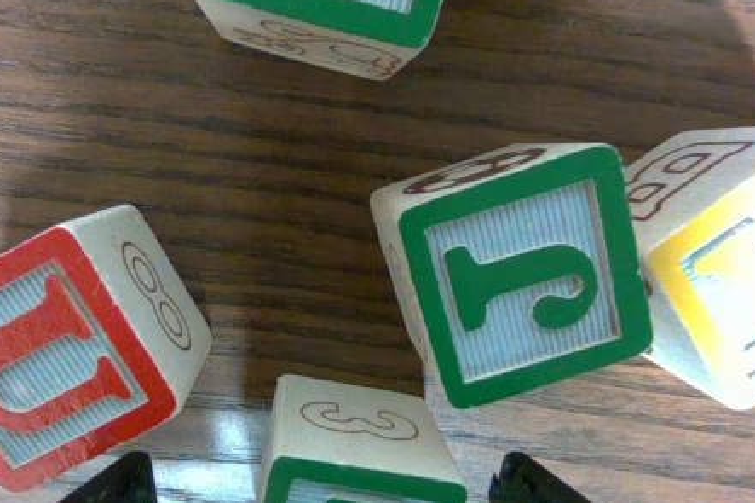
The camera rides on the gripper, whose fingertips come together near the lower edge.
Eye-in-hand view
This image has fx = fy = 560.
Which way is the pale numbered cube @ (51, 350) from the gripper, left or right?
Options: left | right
left
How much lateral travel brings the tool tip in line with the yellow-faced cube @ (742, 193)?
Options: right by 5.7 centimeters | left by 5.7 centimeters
right by 5.7 centimeters
